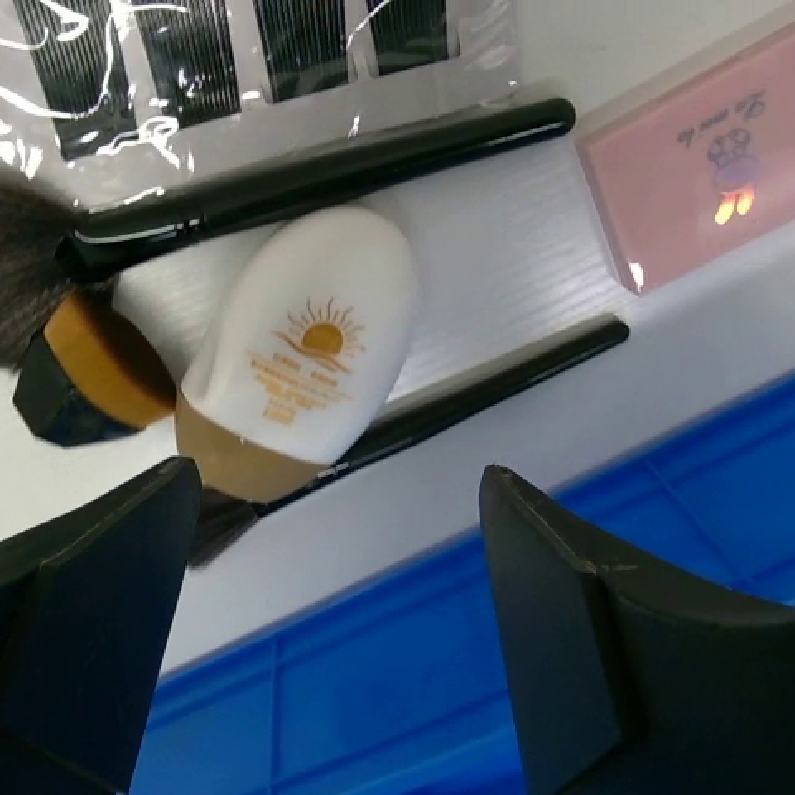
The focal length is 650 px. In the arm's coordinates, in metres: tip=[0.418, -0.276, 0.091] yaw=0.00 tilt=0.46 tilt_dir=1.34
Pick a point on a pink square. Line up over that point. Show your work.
Pink square: pixel (746, 148)
Where the gripper would land: (323, 388)
Error right in the image ≈ 0.125 m
Error up in the image ≈ 0.067 m
Image right, in the arm's axes = (cos(yaw), sin(yaw)) = (cos(0.00), sin(0.00)) = (1.000, 0.000)
Image up, in the arm's axes = (-sin(yaw), cos(yaw)) = (0.000, 1.000)
Move = error right × image right + error up × image up = 0.125 × (1.000, 0.000) + 0.067 × (0.000, 1.000) = (0.125, 0.067) m
New position = tip + move = (0.418, -0.276) + (0.125, 0.067) = (0.543, -0.209) m
Distance to move = √(0.125² + 0.067²) = 0.142 m
Lined up before moving (within 0.02 m)? 0.142 ≥ 0.02, so no
